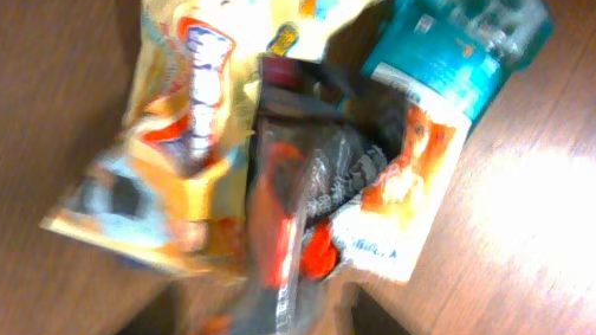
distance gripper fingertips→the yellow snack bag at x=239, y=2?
Around 14 centimeters.
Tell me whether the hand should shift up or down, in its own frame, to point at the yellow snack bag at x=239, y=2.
Up.
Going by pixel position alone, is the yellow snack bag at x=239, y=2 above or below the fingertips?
Above.
